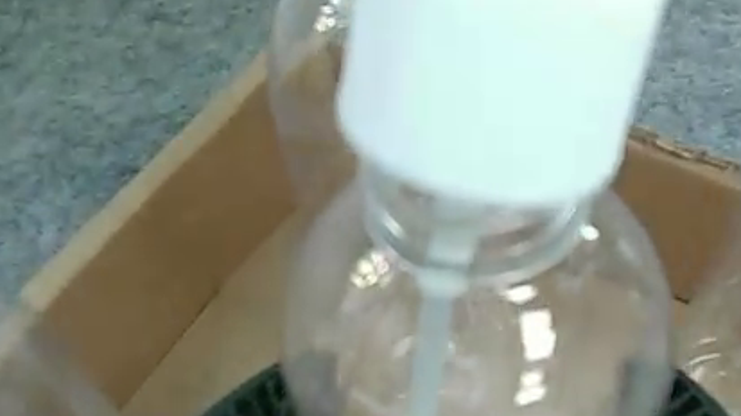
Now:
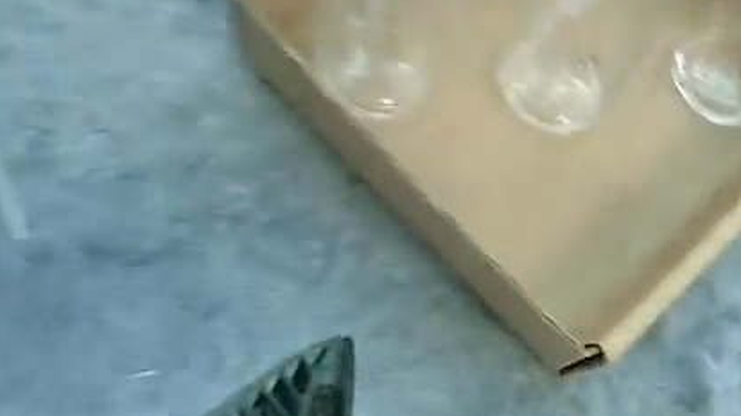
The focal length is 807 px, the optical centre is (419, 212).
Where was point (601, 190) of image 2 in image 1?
out of view
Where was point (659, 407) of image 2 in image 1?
out of view
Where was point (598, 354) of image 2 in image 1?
out of view
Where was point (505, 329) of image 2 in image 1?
out of view
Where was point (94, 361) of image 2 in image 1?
out of view
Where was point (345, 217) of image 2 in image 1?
out of view
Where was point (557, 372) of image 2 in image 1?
out of view
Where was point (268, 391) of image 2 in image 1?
on the gripper
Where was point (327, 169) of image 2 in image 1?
out of view
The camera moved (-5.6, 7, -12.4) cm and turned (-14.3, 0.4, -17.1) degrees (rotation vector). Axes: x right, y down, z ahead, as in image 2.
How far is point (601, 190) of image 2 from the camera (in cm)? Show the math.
Match in image 1: out of view, so can't triangulate
Depth by eye ≈ 27.3 cm
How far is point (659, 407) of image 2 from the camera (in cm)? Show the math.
Match in image 1: out of view, so can't triangulate
Depth by eye ≈ 25.1 cm
